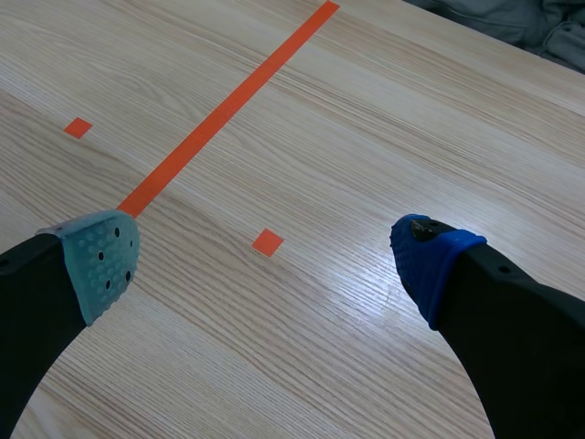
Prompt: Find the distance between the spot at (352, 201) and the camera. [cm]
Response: 33

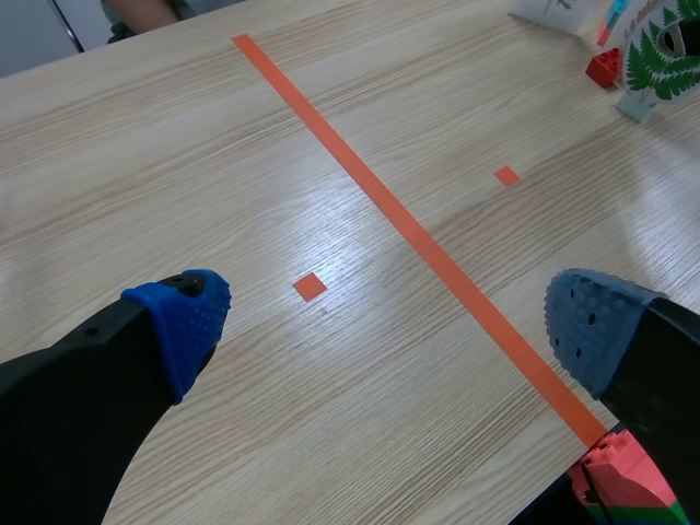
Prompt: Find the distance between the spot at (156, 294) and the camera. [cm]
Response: 9

